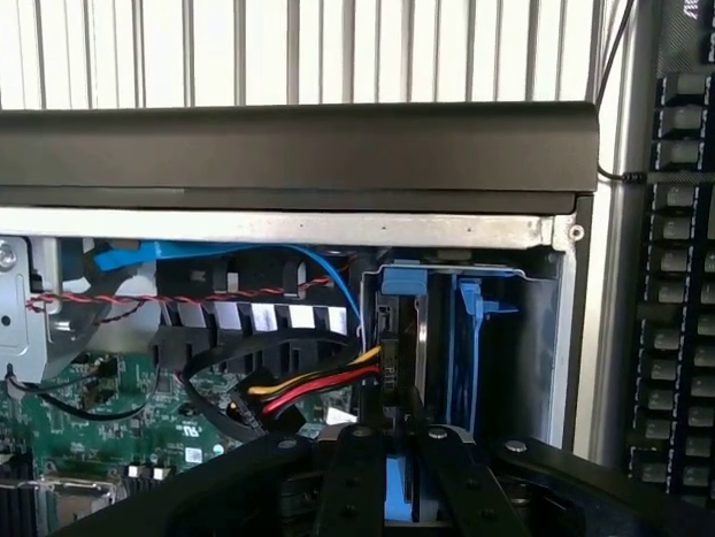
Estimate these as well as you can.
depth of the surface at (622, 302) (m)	0.30
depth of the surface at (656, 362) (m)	0.28
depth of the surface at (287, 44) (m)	0.33
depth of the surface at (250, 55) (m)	0.33
